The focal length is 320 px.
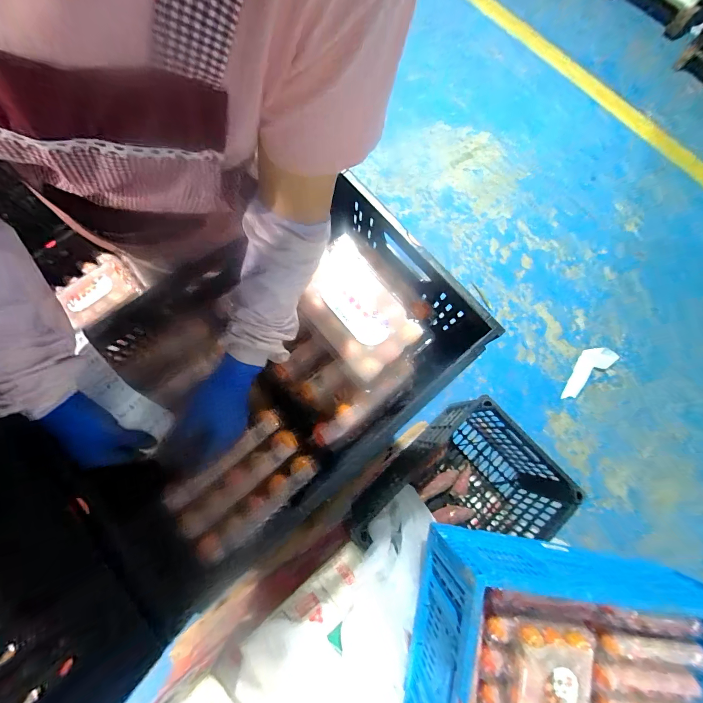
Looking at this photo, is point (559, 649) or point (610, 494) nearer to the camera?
point (559, 649)

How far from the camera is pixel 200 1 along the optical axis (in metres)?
0.167

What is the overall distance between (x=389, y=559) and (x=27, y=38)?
898mm

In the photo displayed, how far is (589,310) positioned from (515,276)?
0.423 m

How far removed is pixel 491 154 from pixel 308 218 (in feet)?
5.573

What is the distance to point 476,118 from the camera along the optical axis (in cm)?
169.3

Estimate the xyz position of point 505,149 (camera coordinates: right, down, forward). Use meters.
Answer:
(0.799, -1.052, 1.686)

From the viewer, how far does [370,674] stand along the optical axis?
69.2 centimetres

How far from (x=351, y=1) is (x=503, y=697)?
3.024 ft

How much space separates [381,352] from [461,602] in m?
0.462

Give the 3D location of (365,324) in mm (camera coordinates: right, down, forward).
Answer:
(22, -43, 512)

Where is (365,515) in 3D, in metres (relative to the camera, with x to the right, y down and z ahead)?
(0.036, 0.419, 0.832)

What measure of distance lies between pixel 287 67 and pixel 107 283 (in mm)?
1034

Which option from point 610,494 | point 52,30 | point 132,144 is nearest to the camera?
point 52,30

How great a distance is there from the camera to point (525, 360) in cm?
152.9

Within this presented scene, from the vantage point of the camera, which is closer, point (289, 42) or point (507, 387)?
point (289, 42)

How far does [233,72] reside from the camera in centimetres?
20.1

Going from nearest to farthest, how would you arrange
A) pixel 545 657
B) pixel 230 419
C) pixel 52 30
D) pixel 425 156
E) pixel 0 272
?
pixel 52 30 → pixel 0 272 → pixel 230 419 → pixel 545 657 → pixel 425 156

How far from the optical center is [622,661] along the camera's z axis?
625mm

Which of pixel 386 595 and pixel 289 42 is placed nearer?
pixel 289 42

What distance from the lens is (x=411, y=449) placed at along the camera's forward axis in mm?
1047

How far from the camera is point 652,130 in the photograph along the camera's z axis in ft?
5.182

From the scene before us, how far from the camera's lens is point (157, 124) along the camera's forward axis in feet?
0.706
